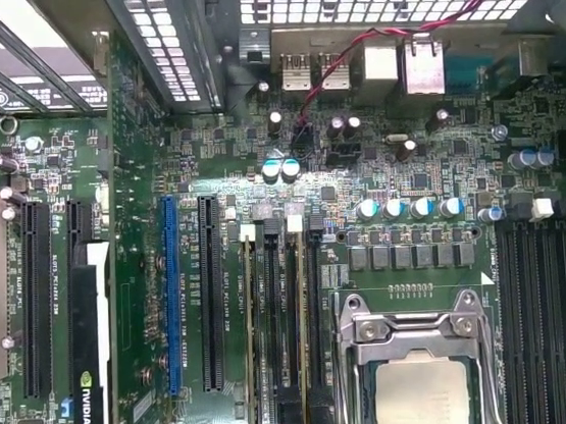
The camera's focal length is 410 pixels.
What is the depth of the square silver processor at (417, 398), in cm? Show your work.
True span ≈ 4.4 cm
Opposite edges: (375, 400), (469, 396)
Span in pixels = √((469 − 375)² + (400 − 396)²) = 94 px
Depth = focal length × true span ÷ span in pixels = 410 × 4.4 ÷ 94 = 19.2 cm
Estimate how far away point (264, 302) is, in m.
0.191
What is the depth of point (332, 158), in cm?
19.2
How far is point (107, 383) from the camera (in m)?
0.121
